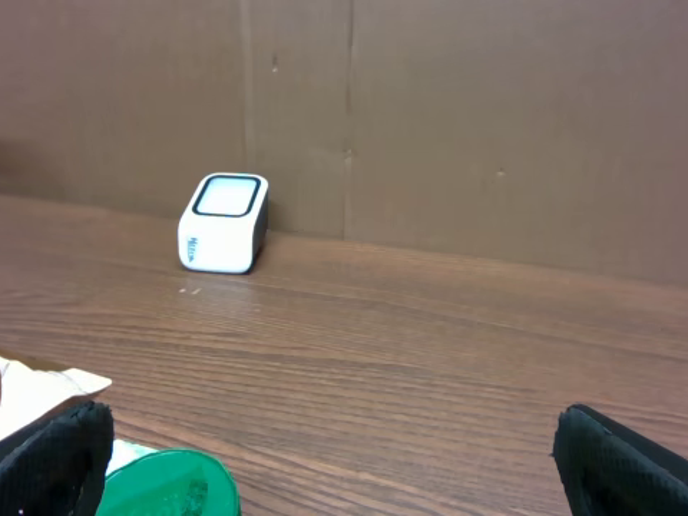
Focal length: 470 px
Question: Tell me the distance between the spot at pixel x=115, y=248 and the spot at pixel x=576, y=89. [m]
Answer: 0.589 metres.

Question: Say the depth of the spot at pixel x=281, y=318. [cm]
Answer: 46.7 centimetres.

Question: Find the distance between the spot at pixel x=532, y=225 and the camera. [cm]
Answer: 58.2 centimetres.

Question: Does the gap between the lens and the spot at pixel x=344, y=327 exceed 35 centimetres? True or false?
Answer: True.

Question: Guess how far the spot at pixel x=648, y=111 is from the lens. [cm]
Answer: 50.0 centimetres.

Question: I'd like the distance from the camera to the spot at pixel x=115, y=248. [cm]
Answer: 60.3 centimetres.

